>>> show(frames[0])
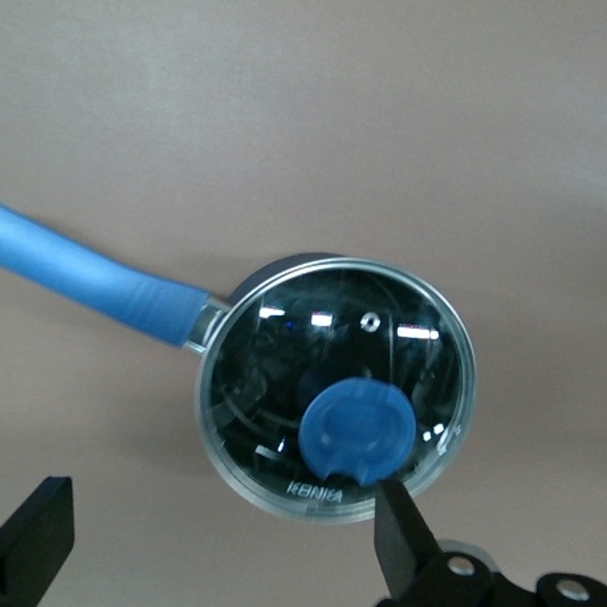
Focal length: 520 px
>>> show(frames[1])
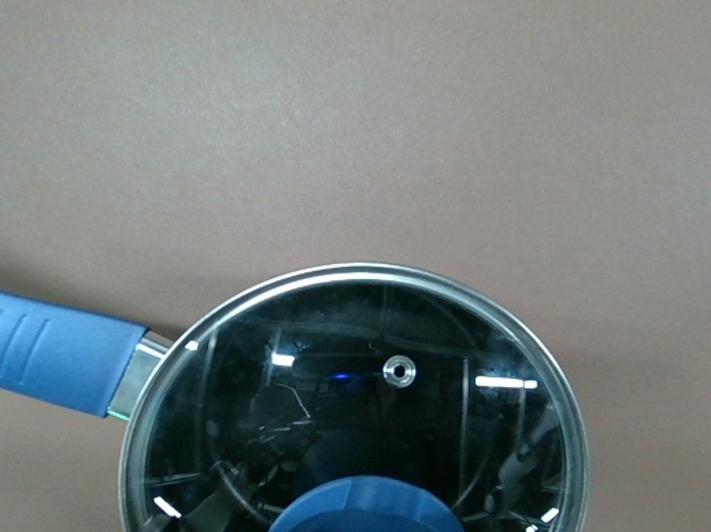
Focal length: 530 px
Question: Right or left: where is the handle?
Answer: left

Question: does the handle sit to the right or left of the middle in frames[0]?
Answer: left

